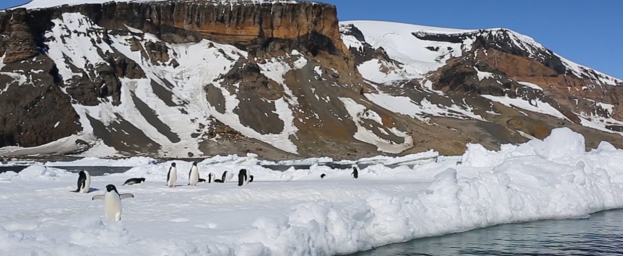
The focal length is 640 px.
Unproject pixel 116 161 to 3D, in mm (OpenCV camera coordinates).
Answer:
(-22414, 3864, 73335)

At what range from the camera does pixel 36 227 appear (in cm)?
1345

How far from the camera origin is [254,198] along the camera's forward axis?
2006cm

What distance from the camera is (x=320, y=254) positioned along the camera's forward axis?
13.6 meters

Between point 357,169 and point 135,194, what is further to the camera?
point 357,169

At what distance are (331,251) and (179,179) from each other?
20875mm

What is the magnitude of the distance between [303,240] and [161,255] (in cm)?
362

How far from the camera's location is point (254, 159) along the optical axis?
68.4m

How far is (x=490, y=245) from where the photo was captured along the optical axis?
15601 millimetres

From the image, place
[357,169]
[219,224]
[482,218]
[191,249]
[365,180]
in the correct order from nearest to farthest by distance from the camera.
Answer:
[191,249]
[219,224]
[482,218]
[365,180]
[357,169]

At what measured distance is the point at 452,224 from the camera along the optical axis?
18.0m

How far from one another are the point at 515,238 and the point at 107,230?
10740 millimetres

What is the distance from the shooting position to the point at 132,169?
3881 centimetres

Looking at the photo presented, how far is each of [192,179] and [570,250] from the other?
1554cm

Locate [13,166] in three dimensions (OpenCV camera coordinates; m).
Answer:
(-32.79, 4.24, 70.15)

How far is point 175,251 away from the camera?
10302mm

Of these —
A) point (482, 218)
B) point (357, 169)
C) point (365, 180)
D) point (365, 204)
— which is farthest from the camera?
point (357, 169)

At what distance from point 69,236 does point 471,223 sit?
11.9 meters

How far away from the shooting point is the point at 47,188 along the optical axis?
2372 cm

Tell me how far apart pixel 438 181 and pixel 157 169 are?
885 inches

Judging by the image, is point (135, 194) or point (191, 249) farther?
point (135, 194)

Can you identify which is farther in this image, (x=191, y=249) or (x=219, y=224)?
(x=219, y=224)

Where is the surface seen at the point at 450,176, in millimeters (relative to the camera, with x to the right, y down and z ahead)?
(4238, 1486, 19401)
